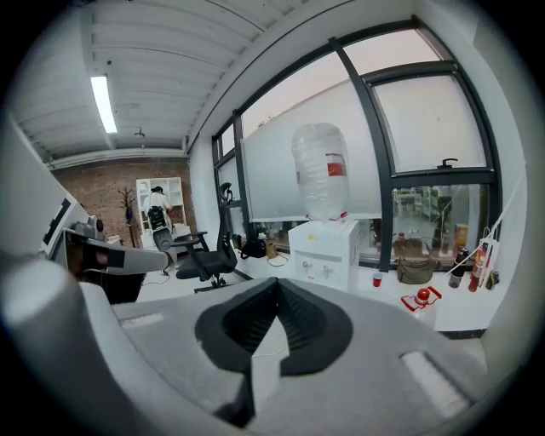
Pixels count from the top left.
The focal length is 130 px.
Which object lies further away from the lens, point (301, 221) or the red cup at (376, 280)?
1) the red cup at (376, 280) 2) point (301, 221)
2

